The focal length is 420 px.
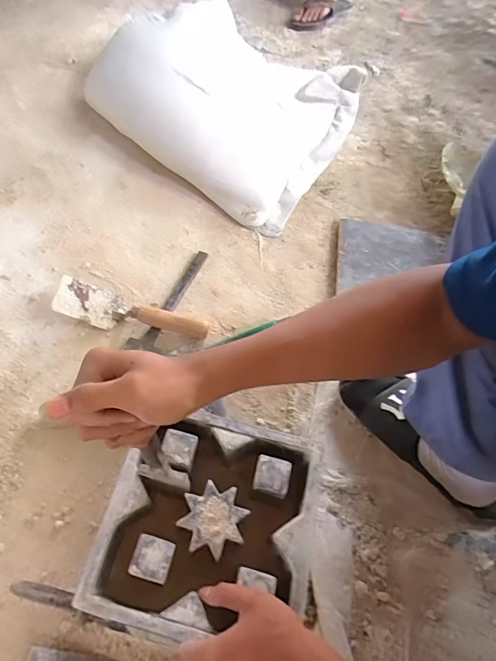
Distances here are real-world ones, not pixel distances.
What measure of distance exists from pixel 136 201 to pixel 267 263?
1.060ft

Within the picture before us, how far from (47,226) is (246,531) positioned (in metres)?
0.697

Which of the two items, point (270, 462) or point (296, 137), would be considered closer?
point (270, 462)

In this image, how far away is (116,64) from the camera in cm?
87.4

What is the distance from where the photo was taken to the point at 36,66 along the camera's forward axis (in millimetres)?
1131

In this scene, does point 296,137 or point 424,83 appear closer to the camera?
point 296,137

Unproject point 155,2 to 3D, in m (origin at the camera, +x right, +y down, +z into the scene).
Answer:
(-0.318, -1.130, 1.391)

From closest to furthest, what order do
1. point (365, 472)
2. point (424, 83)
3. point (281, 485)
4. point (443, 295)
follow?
point (443, 295), point (281, 485), point (365, 472), point (424, 83)

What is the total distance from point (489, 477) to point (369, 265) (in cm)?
42.9

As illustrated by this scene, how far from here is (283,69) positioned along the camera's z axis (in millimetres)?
1050

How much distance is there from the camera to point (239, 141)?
2.970ft

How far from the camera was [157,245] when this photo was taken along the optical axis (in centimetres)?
83.6

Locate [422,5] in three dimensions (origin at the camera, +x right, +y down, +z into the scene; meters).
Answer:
(0.732, -1.372, 1.750)

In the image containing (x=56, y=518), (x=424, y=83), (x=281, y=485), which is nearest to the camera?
(x=281, y=485)

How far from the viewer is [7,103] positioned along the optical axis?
3.463 feet

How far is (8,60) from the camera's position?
1.145 metres

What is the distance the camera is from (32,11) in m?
1.325

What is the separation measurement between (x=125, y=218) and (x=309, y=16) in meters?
1.111

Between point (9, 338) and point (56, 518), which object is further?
point (9, 338)

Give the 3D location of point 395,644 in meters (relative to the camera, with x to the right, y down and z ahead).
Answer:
(0.182, 0.388, 0.542)

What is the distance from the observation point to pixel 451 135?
1.180 m

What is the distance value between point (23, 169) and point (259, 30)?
919 mm

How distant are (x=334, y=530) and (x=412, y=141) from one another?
3.209 feet
